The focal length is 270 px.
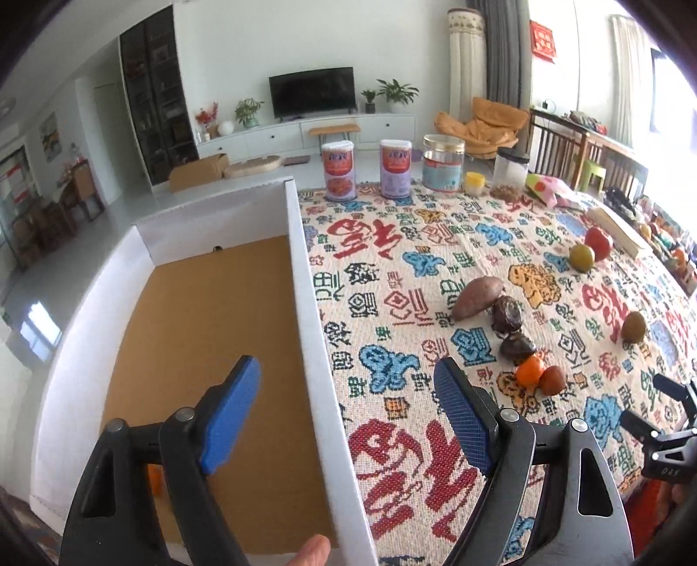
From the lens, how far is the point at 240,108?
2.21 meters

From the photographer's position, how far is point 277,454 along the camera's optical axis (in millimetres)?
200

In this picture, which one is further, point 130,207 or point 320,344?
point 130,207

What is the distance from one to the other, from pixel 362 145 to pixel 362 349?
2747 mm

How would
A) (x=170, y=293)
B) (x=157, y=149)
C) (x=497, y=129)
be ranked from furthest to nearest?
(x=157, y=149) → (x=497, y=129) → (x=170, y=293)

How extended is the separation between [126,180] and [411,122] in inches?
160.09

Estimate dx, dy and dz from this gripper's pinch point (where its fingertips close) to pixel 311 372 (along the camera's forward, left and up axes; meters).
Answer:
(0.027, 0.020, -0.017)

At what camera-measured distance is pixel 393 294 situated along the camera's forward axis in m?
0.34

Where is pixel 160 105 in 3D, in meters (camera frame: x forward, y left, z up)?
(1.936, 2.073, 2.053)

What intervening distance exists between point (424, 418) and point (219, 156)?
9.406ft

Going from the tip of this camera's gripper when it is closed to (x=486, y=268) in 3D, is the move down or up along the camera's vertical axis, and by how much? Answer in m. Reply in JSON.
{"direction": "up", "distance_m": 0.064}

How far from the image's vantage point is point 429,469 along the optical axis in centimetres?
18.5

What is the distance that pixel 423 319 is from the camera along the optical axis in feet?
1.01

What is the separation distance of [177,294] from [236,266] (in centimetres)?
10.8

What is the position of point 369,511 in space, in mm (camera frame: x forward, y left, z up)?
(163, -20, -182)

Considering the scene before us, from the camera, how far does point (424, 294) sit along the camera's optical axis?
33.6cm

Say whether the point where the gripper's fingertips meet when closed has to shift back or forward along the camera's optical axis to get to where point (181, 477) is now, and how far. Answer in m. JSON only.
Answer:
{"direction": "back", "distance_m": 0.085}

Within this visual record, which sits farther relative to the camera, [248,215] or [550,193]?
[550,193]

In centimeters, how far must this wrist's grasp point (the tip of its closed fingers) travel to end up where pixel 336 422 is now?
3.9

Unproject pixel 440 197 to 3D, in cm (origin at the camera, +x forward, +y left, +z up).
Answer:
(54.1, -20.9, 20.0)

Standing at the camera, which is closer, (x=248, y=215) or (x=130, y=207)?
(x=248, y=215)

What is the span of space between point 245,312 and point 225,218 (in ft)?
0.58

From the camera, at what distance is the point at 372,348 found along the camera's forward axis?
0.28 metres

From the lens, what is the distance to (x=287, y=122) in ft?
7.66

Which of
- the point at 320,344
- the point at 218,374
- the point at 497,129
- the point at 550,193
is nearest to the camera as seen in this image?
the point at 320,344

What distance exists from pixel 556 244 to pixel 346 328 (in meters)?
0.44

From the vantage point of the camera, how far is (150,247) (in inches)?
15.22
